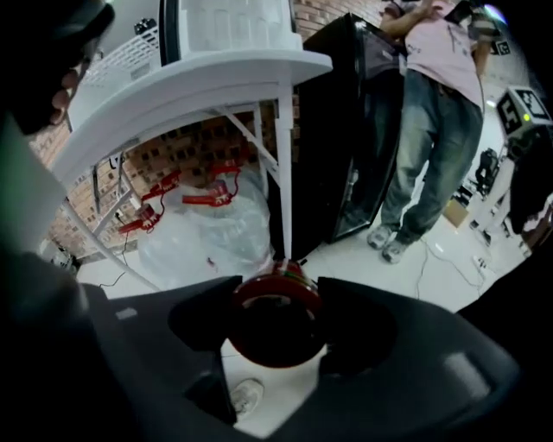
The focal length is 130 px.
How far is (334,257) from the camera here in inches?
26.80

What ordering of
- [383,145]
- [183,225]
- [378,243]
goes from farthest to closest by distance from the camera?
[378,243] > [383,145] > [183,225]

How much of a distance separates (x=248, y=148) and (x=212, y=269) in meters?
0.630

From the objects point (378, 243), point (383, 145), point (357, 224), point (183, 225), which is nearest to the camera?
point (183, 225)

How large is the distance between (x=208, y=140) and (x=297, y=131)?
497 millimetres

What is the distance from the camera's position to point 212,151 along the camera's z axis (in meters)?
0.624

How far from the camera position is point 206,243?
1.157ft

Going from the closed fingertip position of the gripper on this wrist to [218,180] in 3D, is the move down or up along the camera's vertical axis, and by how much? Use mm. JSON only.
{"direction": "up", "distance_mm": 159}

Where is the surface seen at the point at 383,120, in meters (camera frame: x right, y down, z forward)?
(0.420, -0.391, 0.367)

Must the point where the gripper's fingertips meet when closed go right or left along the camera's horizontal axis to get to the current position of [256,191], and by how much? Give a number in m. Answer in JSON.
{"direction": "left", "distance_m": 0.067}

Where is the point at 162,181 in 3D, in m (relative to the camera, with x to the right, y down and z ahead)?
(-0.498, -0.152, 0.437)

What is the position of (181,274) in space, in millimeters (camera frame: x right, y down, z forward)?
(-343, 200, 374)

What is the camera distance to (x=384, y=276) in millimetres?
559

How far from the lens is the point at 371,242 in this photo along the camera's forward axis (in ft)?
2.219

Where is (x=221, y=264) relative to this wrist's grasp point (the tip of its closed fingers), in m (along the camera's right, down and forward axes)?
(-0.188, 0.109, 0.303)

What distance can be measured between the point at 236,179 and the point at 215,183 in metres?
0.069

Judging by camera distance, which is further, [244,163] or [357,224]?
[357,224]

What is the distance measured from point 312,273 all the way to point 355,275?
0.234m

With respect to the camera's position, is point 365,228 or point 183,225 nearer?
point 183,225

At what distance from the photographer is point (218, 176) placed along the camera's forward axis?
411mm

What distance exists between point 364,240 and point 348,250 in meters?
0.143

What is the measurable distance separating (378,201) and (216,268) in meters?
0.888

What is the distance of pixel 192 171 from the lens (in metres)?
0.650

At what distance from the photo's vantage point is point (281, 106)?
208 millimetres

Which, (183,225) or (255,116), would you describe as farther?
(255,116)

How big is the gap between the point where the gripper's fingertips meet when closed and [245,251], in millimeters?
308

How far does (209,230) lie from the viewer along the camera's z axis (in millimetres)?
323
